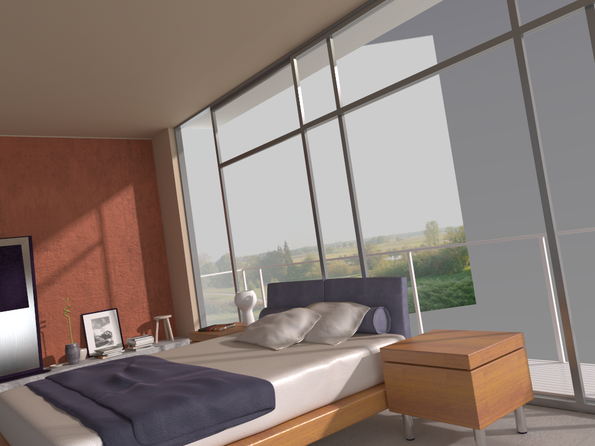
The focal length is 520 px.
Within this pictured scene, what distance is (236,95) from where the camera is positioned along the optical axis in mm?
5932

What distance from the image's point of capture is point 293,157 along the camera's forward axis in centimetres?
2409

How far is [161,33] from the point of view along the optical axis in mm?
4244

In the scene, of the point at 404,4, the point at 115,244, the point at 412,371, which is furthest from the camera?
the point at 115,244

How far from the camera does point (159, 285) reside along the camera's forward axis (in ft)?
24.0

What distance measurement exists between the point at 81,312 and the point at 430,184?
1963cm

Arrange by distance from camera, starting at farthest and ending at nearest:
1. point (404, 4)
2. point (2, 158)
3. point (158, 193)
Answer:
point (158, 193) → point (2, 158) → point (404, 4)

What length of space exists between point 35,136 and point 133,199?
1.46 m

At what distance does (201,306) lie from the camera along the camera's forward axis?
23.0ft

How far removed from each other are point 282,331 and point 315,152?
20.8 metres

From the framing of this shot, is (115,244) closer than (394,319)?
No

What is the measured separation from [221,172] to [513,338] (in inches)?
167

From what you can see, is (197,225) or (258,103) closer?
(258,103)

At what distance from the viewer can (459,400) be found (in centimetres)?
273

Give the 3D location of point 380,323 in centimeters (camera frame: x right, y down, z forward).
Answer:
(58, 70, 359)

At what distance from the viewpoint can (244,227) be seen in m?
24.0

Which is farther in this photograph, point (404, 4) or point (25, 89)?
point (25, 89)

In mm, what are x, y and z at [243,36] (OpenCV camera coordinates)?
(-473, -1640, 4538)

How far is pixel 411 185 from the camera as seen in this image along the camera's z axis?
2388 cm

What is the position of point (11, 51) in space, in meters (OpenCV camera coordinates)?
(-2.32, -1.39, 4.18)

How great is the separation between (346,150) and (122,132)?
372cm

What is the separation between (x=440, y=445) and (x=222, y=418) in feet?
4.29

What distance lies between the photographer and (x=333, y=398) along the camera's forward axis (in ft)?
9.88
